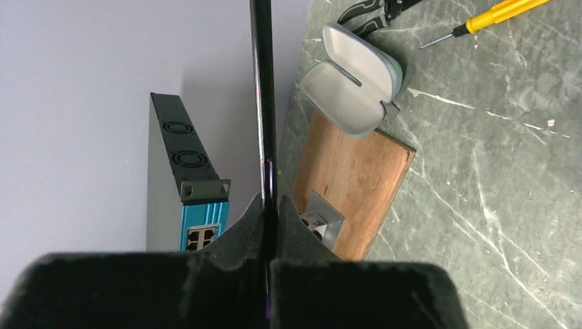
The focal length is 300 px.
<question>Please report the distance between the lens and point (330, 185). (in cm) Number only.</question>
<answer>56.2</answer>
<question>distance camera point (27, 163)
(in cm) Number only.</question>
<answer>45.0</answer>
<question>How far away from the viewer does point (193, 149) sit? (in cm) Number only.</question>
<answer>33.7</answer>
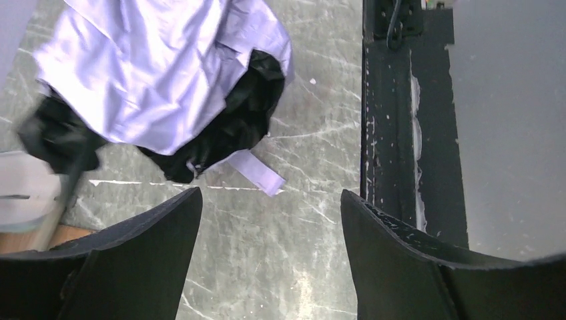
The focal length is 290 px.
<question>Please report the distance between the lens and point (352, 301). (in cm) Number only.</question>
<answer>34.6</answer>
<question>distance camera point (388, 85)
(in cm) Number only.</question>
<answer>41.5</answer>
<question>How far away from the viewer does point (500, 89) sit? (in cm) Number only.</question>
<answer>38.0</answer>
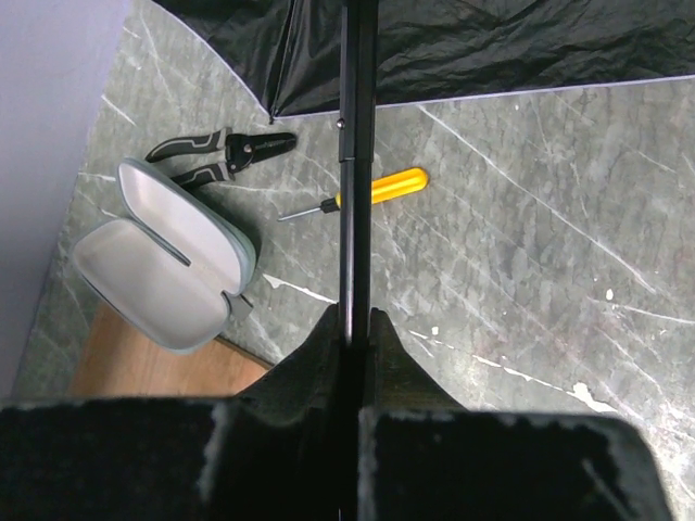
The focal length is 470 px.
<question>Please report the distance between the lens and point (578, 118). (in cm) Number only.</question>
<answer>36.9</answer>
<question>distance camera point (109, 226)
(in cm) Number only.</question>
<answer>51.3</answer>
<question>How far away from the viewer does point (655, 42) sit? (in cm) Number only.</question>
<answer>35.1</answer>
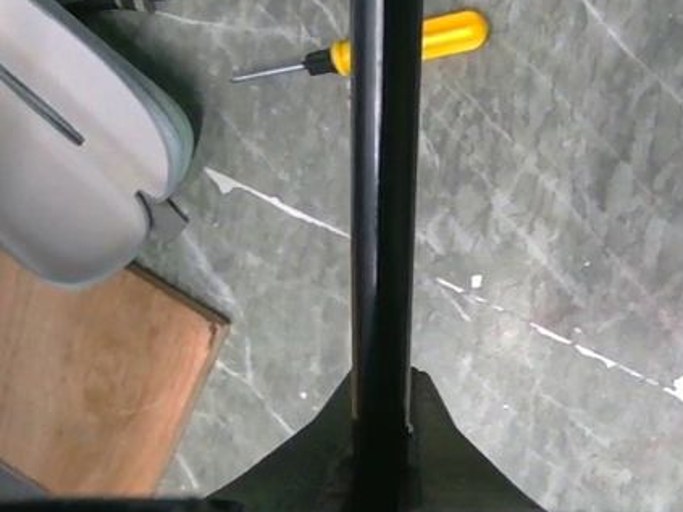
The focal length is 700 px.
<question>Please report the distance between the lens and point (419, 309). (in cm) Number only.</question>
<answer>39.5</answer>
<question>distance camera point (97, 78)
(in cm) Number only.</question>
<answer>40.8</answer>
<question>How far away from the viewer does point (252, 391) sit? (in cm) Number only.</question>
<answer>43.7</answer>
